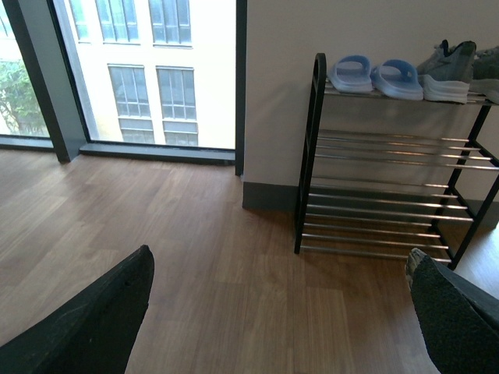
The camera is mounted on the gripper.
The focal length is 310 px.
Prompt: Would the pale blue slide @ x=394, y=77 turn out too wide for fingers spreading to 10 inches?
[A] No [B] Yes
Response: A

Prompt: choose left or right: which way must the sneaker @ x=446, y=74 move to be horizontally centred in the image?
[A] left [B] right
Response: A

